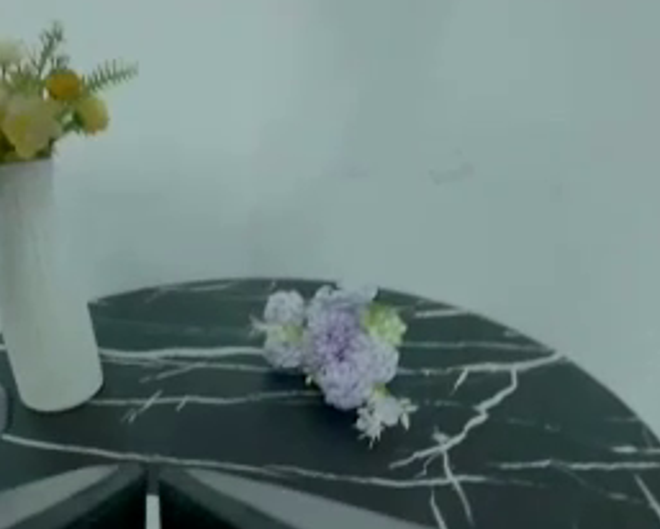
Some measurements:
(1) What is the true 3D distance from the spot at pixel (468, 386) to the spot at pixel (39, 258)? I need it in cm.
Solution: ~42.7 cm.
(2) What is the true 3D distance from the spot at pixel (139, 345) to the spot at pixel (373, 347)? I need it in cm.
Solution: ~28.0 cm.
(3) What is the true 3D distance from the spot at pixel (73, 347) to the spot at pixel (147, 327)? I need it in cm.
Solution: ~17.6 cm.
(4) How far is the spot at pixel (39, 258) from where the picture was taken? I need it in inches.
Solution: ~10.5 in.
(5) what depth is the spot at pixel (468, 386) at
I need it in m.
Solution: ~0.401 m.
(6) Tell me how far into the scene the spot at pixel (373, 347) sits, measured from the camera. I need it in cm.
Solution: ~34.7 cm.
